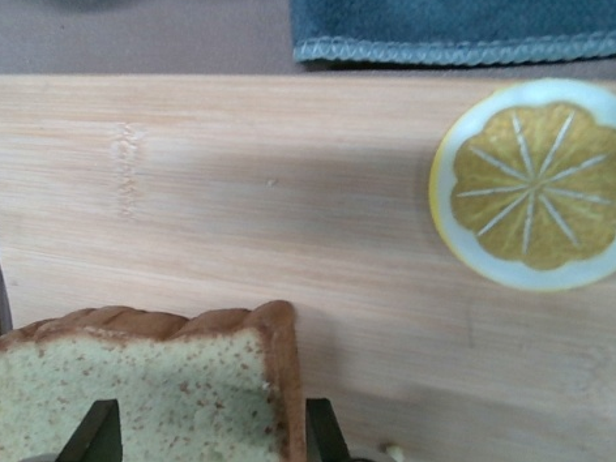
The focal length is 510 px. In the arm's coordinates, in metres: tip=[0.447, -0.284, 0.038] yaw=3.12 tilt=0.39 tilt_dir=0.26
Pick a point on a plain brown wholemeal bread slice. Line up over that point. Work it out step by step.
Plain brown wholemeal bread slice: pixel (145, 422)
Spot straight below the gripper: (227, 400)
Error right in the picture ≈ -0.035 m
Error up in the picture ≈ -0.016 m
Picture right, in the arm's axes = (cos(yaw), sin(yaw)) = (cos(3.12), sin(3.12)) = (-1.000, 0.022)
Picture up, in the arm's axes = (-sin(yaw), cos(yaw)) = (-0.022, -1.000)
Move = error right * picture right + error up * picture up = -0.035 * (-1.000, 0.022) + (-0.016) * (-0.022, -1.000) = (0.035, 0.015) m
New position = tip + move = (0.447, -0.284) + (0.035, 0.015) = (0.482, -0.269) m
Length of the move = sqrt(0.035^2 + 0.015^2) = 0.038 m
Already lined up (within 0.02 m)? 0.038 >= 0.02, so no
